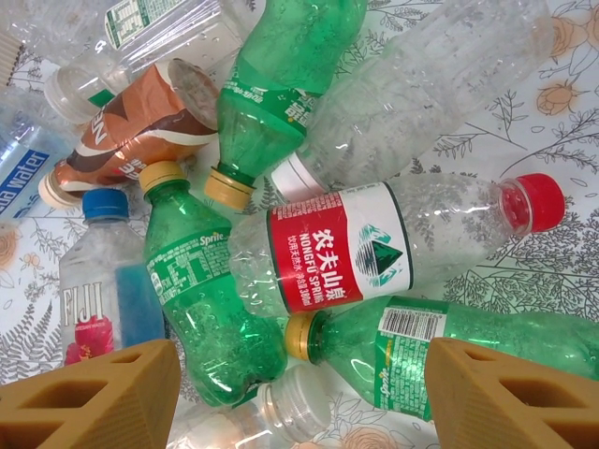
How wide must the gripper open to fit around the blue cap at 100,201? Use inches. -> It's about 0.8 in across.
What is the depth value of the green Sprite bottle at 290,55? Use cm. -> 21.2 cm, roughly.
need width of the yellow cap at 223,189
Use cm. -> roughly 1.7 cm
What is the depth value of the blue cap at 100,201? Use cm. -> Its depth is about 26.2 cm.
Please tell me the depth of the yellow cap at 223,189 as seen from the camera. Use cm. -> I'd say 23.1 cm.
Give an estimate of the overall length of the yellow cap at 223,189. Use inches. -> Around 1.1 in, longest side.
